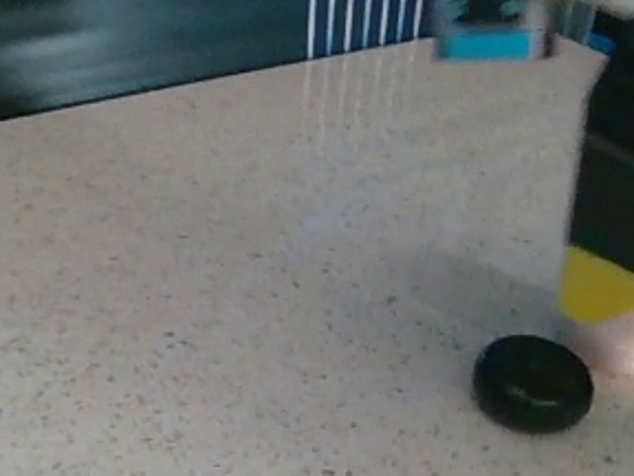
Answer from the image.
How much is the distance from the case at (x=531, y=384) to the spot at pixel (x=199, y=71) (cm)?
About 39.0cm

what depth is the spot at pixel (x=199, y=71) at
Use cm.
About 64.2cm

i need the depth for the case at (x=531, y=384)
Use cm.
About 34.1cm

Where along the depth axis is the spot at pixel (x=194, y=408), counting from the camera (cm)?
About 34.2cm

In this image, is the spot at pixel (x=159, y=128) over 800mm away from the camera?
No

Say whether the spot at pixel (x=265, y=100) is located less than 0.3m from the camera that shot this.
No

